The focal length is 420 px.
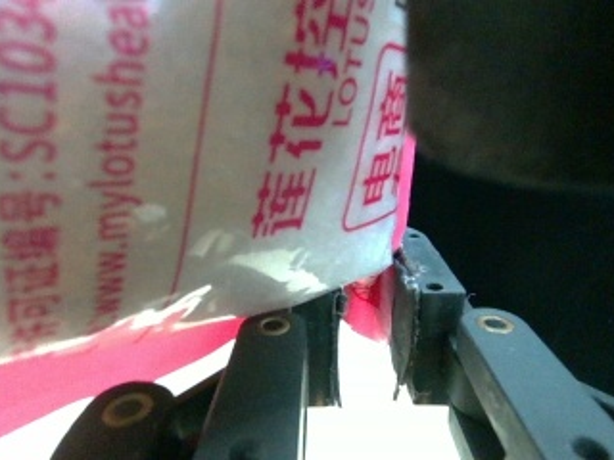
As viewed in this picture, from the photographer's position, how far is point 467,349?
6.9 cm

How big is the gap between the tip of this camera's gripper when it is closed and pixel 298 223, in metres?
0.048

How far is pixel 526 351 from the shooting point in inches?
2.51

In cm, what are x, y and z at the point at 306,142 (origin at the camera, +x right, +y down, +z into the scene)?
(0.0, -1.3, 6.2)

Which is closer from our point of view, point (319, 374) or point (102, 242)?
point (102, 242)

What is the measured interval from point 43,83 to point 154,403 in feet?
0.142

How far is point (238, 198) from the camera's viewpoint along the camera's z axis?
2.40 inches

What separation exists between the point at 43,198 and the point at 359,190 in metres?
0.046

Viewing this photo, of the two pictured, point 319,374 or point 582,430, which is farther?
point 319,374

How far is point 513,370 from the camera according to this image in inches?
2.34

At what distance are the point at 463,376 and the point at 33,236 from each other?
6.9 cm

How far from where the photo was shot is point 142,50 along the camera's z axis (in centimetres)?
4.6

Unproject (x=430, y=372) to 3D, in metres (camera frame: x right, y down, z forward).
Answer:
(0.024, 0.028, 0.080)

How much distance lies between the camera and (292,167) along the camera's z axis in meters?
0.063

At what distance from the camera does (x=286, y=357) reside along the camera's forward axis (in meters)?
0.065

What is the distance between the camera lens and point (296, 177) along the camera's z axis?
0.209 ft

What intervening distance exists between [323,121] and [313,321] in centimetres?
4.0

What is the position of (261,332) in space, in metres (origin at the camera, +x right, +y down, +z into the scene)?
(-0.008, 0.018, 0.071)

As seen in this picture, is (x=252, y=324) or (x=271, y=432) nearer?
(x=271, y=432)

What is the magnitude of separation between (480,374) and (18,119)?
0.226ft

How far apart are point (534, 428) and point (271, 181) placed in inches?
1.86

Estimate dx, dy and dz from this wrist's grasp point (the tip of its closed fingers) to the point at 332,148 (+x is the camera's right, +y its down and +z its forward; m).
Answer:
(-0.010, -0.020, -0.048)

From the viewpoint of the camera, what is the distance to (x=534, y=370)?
0.059 metres
